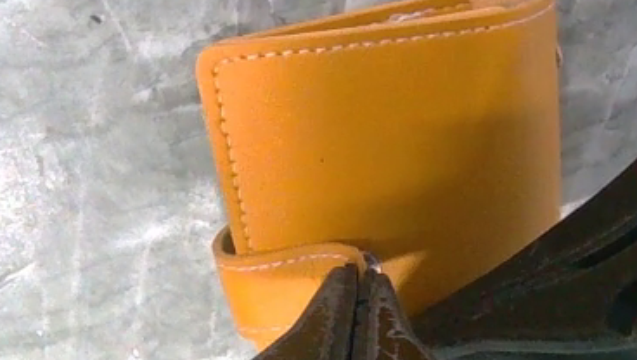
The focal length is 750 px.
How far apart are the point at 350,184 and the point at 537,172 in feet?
0.139

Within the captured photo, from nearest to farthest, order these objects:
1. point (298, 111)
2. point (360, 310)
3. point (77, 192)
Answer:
point (360, 310) < point (298, 111) < point (77, 192)

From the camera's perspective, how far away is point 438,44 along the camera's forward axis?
143 millimetres

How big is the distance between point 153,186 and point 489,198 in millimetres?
76

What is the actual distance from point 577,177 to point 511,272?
63mm

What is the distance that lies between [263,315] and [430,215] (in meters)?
0.042

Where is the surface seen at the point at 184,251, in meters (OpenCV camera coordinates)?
(-0.032, 0.017, 0.183)

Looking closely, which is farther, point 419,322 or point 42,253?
point 42,253

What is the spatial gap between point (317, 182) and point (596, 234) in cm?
5.8

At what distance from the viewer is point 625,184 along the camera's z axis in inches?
4.62

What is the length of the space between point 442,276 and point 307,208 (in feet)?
0.114

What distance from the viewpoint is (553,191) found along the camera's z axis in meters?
0.167

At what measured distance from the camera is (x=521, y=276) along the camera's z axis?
13.1 cm

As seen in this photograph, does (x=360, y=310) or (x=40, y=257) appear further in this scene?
(x=40, y=257)

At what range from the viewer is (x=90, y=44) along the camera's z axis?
0.160 m

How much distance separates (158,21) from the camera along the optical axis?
15.9cm

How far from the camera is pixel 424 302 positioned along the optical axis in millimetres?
167

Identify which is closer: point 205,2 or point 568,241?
point 568,241

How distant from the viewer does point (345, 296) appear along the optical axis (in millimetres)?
123

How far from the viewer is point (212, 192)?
177mm

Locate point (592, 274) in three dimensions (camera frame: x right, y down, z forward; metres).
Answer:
(0.042, 0.014, 0.110)

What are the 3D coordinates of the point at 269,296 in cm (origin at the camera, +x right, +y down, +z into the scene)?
(-1.0, 2.5, 16.1)

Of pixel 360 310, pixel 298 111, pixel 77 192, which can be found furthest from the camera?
pixel 77 192
